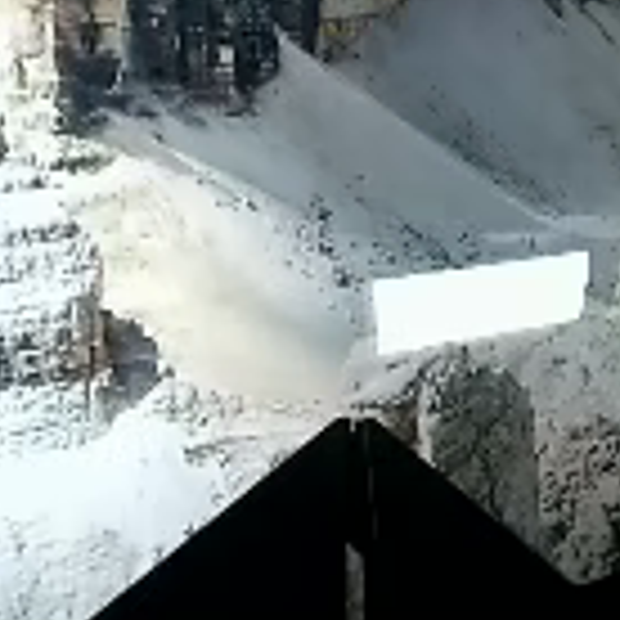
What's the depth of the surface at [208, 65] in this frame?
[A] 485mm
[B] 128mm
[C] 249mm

A

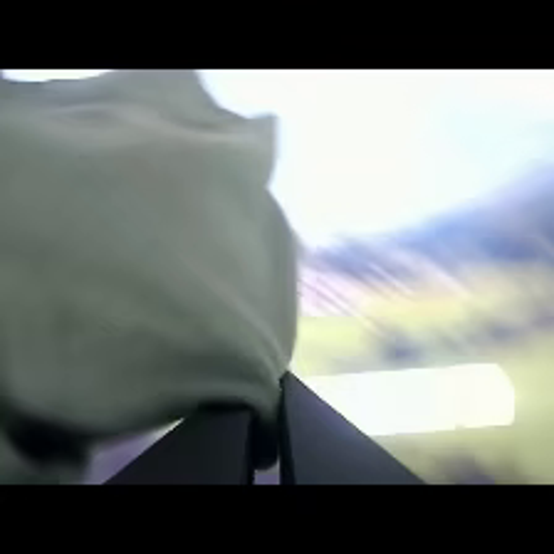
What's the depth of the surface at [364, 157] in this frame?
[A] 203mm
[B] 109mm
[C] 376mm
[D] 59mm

C

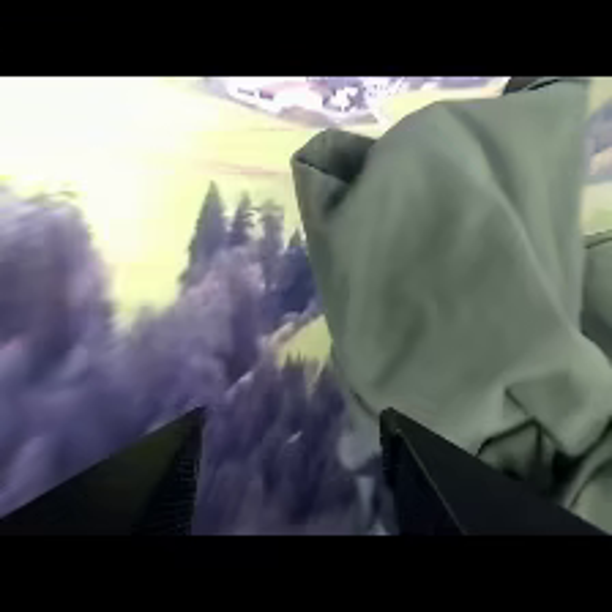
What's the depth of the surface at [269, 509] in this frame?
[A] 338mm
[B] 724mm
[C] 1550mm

A

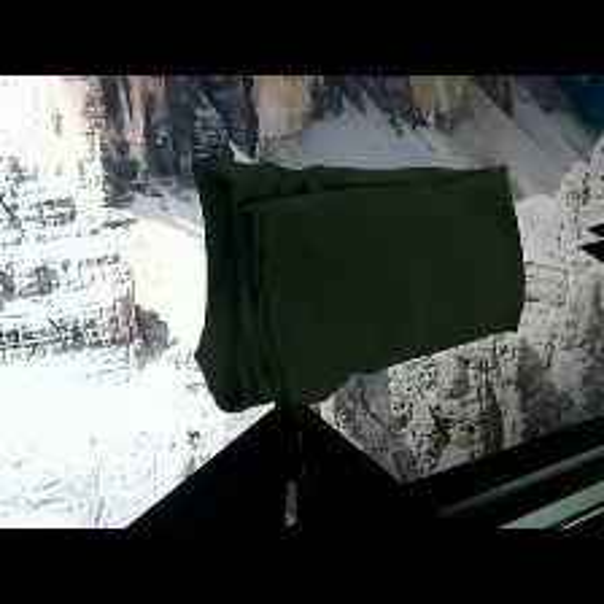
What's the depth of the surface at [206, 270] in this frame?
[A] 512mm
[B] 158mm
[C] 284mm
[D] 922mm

A

